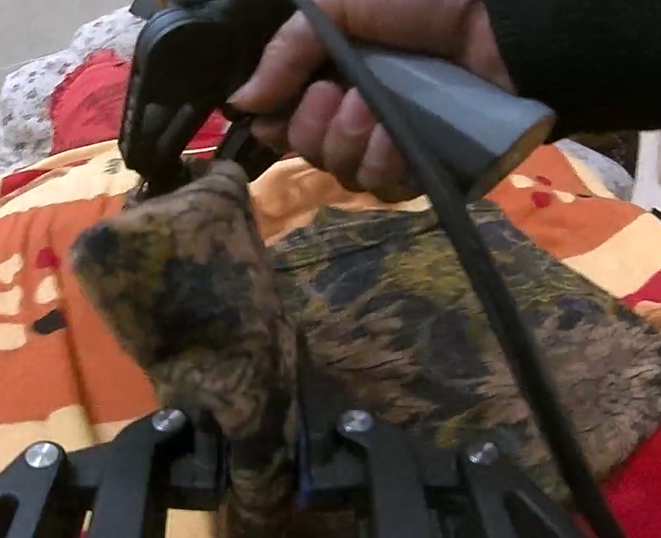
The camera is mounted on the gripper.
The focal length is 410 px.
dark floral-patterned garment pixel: 441,333
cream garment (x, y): not in frame
